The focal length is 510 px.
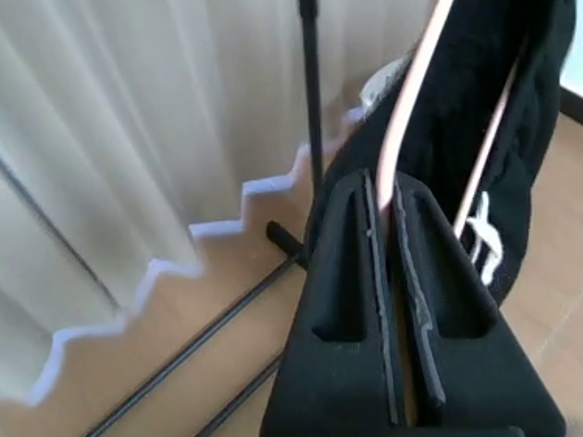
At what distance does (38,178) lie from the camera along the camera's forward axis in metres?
0.877

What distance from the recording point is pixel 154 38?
2.825ft

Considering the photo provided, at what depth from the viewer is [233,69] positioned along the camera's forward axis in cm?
102.2

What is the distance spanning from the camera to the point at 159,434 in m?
1.094

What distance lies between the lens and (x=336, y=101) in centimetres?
133.0

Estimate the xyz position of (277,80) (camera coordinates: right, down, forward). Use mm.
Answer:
(-27, -310, 1131)

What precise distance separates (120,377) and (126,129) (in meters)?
0.577

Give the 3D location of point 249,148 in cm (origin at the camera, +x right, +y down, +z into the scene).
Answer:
(-9.4, -16.7, 121.0)

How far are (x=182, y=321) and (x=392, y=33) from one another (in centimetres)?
90.8

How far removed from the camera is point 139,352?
3.971ft

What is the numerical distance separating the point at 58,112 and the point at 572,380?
1151 mm

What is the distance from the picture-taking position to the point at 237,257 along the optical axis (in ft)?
4.382

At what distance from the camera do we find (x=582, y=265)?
4.024 feet

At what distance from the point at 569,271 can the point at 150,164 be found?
1.036 m

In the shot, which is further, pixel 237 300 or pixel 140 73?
pixel 237 300

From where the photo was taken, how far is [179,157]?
1071 mm

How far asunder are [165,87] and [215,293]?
54.7cm

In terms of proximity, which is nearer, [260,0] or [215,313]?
[260,0]

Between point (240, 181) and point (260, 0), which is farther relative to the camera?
point (240, 181)

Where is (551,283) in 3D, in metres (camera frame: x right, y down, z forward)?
(0.655, 0.165, 1.208)

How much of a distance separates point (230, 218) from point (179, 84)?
45.0 centimetres
